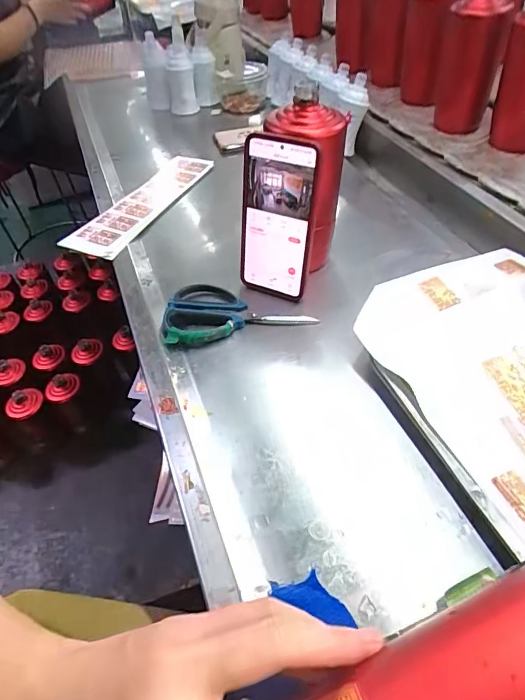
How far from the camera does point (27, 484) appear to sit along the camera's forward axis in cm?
104.8

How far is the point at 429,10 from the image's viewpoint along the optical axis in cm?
79.3

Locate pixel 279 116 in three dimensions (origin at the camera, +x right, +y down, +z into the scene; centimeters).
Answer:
(1.8, -24.2, 46.3)

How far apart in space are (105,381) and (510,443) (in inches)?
37.85

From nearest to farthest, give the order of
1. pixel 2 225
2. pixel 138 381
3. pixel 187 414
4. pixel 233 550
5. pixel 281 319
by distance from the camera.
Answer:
pixel 233 550
pixel 187 414
pixel 281 319
pixel 138 381
pixel 2 225

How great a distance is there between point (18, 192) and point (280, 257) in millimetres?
1805

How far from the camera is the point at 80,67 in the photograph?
1.169 m

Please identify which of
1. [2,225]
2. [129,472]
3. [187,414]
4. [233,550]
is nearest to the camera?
[233,550]

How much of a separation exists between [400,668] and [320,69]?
0.966m

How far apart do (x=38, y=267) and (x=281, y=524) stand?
3.999ft

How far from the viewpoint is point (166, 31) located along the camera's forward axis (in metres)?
1.302

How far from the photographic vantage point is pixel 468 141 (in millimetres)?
744

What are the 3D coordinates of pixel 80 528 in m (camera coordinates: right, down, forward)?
(-0.392, 0.384, 0.957)

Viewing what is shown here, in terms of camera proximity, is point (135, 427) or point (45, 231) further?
point (45, 231)

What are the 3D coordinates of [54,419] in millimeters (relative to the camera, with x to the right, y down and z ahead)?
(-475, 158, 1018)

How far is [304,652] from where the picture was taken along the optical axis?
7.57 inches

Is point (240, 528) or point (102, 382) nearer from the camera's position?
point (240, 528)

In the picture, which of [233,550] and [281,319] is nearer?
[233,550]

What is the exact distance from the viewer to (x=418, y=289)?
47.1 centimetres

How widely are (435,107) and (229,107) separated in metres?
0.457

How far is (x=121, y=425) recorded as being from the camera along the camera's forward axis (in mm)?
1126

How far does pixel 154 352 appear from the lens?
1.525 feet

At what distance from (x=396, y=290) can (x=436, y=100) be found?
527mm
